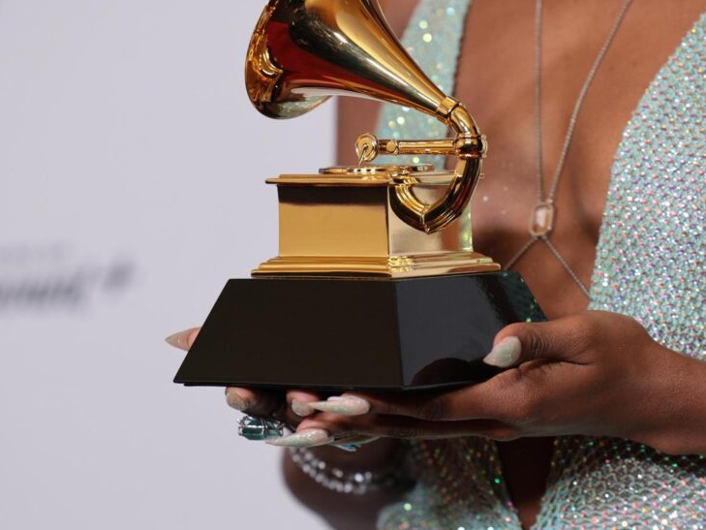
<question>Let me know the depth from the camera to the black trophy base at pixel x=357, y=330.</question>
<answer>It's 29.6 inches away.</answer>
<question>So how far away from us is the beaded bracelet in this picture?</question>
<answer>Around 38.7 inches.</answer>
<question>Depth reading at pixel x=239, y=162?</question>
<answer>Estimated at 52.3 inches.</answer>
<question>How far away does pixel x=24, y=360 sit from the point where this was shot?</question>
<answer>I'd say 55.1 inches.</answer>
